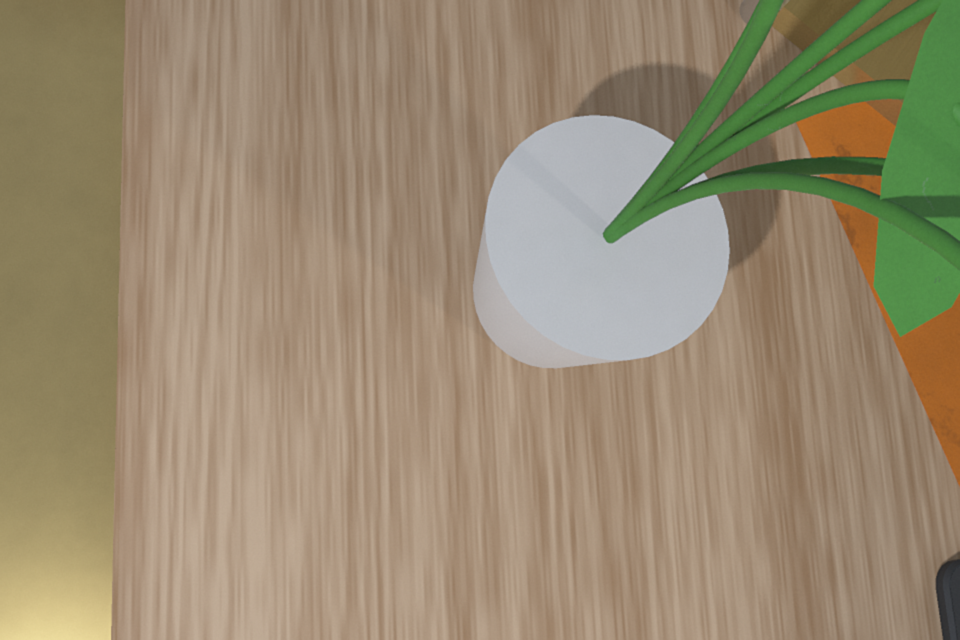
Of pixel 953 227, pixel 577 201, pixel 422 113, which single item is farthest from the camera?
pixel 422 113

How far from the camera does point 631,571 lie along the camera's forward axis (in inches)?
16.83

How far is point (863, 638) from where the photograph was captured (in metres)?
0.441

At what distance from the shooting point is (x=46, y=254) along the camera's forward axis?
4.139ft

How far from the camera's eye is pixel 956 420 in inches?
18.52

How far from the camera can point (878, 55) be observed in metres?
0.486

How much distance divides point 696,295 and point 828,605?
0.143 m

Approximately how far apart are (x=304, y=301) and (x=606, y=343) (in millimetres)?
117

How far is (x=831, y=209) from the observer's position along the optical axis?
1.580 feet

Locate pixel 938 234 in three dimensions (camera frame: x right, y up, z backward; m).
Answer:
(0.080, 0.015, -0.208)

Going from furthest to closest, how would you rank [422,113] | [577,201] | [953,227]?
[422,113] > [577,201] > [953,227]

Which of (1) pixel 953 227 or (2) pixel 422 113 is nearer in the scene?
(1) pixel 953 227

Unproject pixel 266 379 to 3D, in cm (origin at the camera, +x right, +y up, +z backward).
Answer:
(-7.4, -2.1, -41.5)

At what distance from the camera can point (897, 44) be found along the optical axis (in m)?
0.490

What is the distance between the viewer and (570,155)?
0.380 meters

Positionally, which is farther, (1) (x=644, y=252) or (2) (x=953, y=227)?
(1) (x=644, y=252)

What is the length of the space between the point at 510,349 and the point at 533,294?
0.060m

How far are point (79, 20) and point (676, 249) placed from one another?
3.680ft

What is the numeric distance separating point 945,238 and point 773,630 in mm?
262

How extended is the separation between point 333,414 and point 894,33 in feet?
0.775

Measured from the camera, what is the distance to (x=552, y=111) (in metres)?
0.464

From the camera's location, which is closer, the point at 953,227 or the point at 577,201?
the point at 953,227

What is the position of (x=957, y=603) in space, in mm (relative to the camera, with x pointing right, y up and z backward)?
(177, -105, -443)
